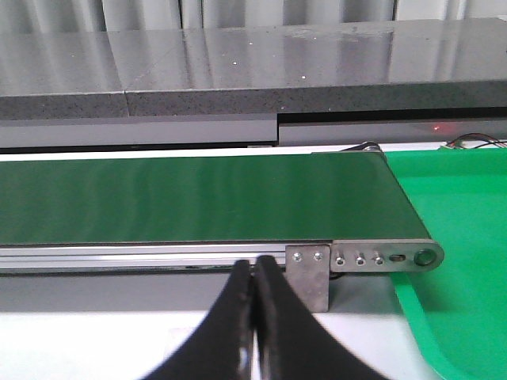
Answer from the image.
Is the green tray at pixel <459, 237> left or right of the gripper, and by how much?
Answer: Right 203 mm.
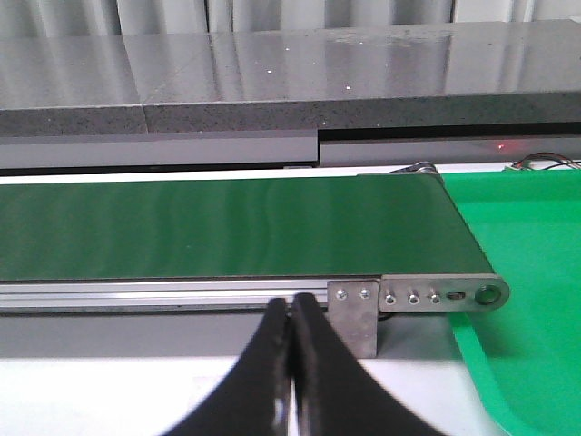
Is the green tray at pixel <526, 301> left or right of the gripper, and by how much?
Answer: Right 186 mm.
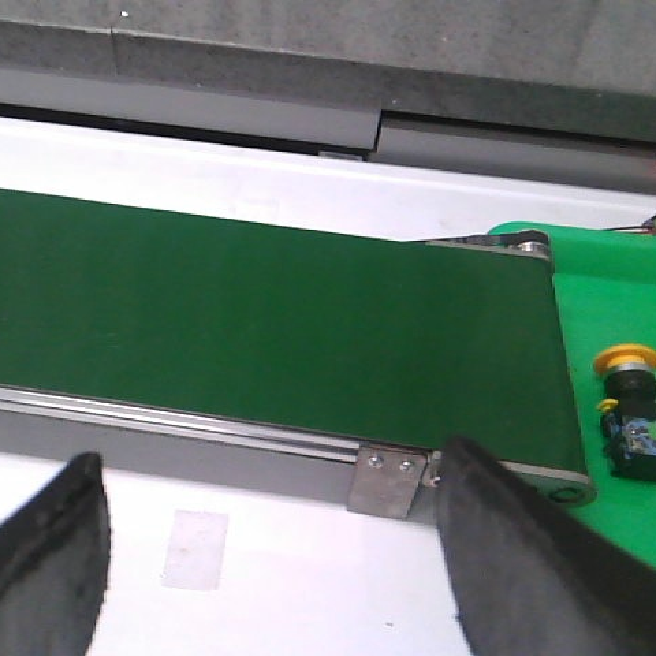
Is the button at pixel <636, 417> left or right of the gripper, and by how much?
Answer: Right 209 mm.
